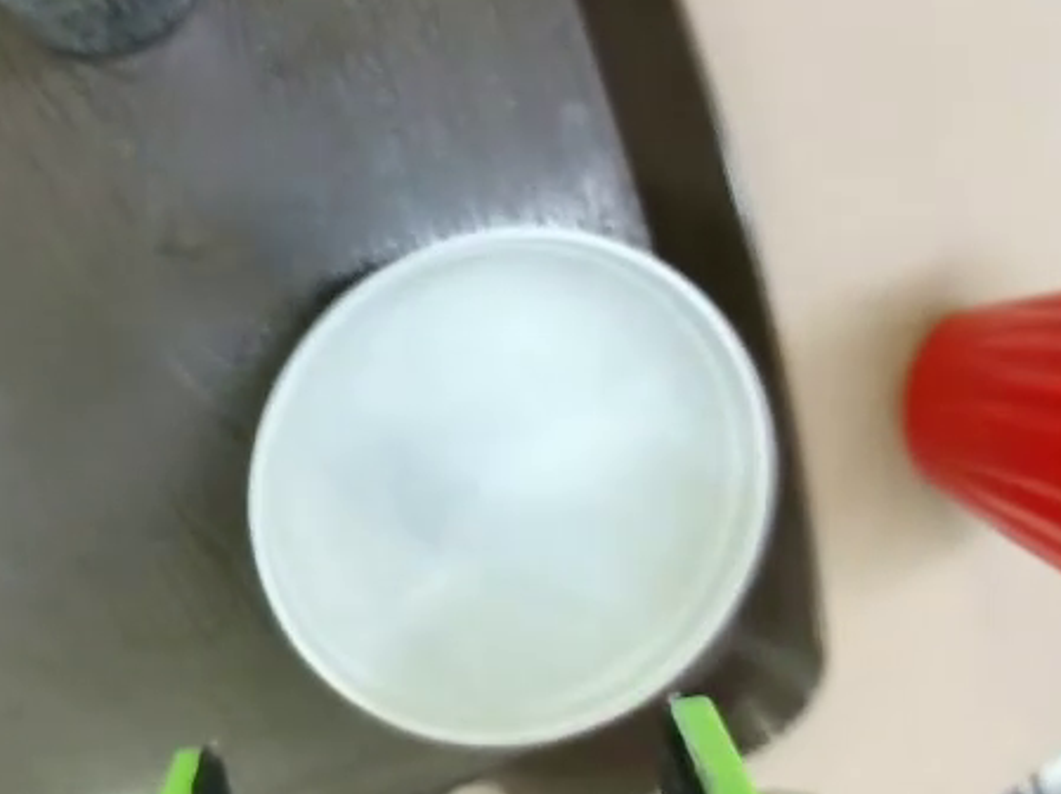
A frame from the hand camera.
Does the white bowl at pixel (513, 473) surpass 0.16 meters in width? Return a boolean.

false

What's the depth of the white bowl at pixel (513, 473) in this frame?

226 millimeters or so.

